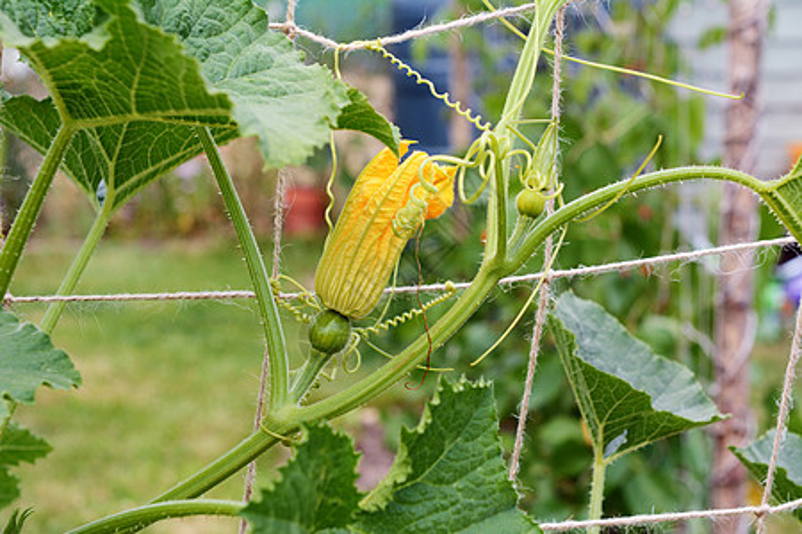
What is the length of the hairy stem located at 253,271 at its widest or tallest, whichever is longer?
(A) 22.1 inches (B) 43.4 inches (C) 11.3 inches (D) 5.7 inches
D
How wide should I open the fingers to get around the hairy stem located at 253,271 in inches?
0.3 inches.
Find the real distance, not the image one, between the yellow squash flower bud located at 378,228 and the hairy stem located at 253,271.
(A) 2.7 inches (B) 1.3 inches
A
